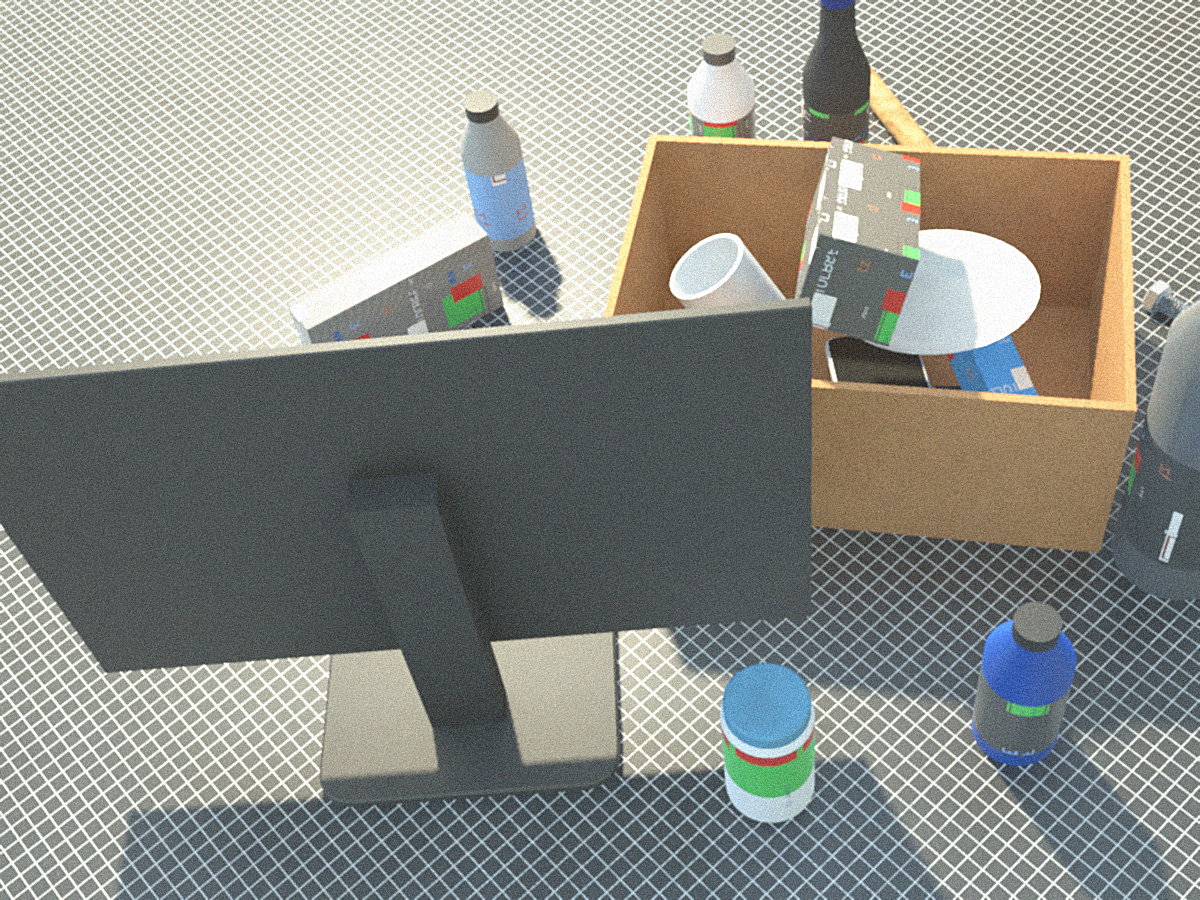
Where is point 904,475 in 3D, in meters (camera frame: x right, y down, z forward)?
(0.227, 0.019, 1.136)

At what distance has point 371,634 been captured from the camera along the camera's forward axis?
1.067 metres

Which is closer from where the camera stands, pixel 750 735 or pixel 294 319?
pixel 750 735

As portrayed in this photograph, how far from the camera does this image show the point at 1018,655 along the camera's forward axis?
3.222ft

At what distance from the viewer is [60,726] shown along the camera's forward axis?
45.97 inches

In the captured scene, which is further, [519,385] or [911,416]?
[911,416]

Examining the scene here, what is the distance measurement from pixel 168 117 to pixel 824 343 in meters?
0.766

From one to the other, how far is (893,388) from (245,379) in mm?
457

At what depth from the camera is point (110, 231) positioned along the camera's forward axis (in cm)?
151.9

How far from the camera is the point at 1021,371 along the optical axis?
1186mm

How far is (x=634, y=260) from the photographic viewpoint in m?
1.207

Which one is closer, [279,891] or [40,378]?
[40,378]

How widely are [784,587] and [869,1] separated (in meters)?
0.831

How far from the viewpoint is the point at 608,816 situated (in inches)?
42.27

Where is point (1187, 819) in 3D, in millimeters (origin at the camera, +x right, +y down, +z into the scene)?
(396, 249, 1028)

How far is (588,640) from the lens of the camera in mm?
1153

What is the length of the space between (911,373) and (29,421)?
0.705 metres
